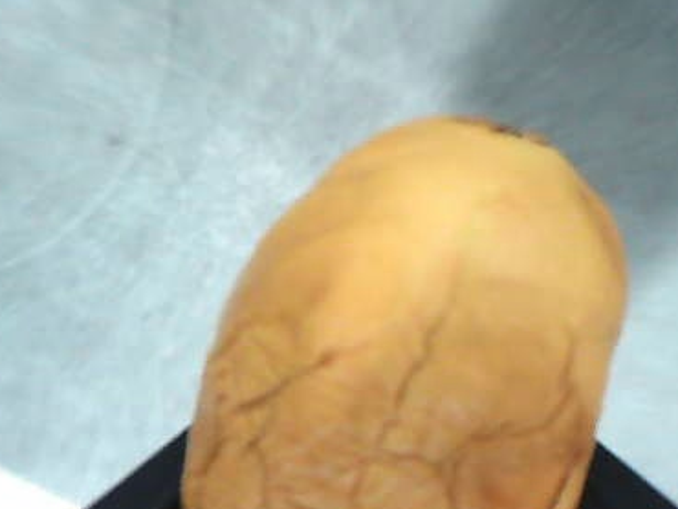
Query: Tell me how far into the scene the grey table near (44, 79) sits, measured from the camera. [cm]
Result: approximately 19.0 centimetres
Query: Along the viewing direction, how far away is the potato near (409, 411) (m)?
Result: approximately 0.085 metres
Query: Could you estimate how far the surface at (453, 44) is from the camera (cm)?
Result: approximately 17.3 centimetres
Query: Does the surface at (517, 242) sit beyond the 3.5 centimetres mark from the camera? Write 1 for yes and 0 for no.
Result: 1
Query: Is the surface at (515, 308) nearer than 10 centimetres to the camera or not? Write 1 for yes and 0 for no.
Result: 1
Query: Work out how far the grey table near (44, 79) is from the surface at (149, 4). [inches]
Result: approximately 1.2 inches
